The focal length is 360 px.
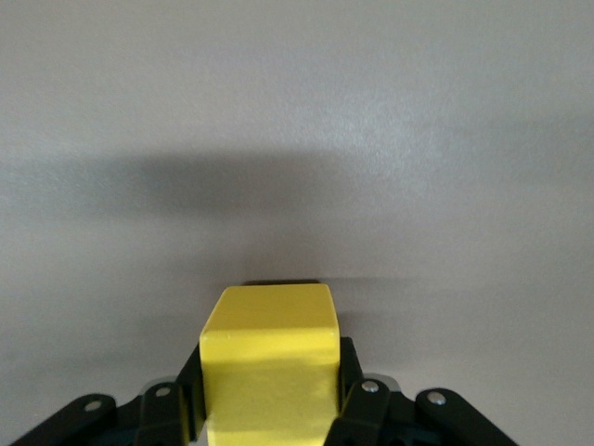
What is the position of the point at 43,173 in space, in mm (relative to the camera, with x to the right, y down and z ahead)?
(-119, -24, 166)

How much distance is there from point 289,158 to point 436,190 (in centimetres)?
7.1

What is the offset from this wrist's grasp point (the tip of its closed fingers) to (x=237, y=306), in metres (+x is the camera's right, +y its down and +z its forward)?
(-0.015, -0.026, -0.016)

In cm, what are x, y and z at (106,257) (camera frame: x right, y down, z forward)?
(-9.3, 1.6, 17.2)

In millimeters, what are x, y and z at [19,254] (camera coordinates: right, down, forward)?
(-135, 14, 172)

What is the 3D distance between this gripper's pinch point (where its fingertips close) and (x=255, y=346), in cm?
4.3

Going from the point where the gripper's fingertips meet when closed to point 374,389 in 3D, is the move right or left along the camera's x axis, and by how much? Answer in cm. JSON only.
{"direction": "right", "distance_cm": 3.4}

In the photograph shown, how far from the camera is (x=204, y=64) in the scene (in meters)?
0.159

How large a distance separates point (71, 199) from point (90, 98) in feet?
0.155

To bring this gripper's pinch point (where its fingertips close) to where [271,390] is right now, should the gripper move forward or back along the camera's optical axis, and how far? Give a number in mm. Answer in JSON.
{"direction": "back", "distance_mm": 36}

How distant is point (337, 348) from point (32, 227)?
0.504 ft

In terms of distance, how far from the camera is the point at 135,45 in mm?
157

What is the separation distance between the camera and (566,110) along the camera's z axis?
16.3 cm

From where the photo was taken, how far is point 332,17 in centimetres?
15.6

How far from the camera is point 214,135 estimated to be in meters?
0.164

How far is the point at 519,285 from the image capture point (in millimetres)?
176

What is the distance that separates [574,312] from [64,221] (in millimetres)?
254

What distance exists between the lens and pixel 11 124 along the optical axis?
0.533 ft

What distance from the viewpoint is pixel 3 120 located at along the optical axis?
162 mm

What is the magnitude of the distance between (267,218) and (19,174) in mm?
117

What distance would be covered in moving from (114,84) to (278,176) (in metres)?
0.084

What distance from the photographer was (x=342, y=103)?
16.2 centimetres
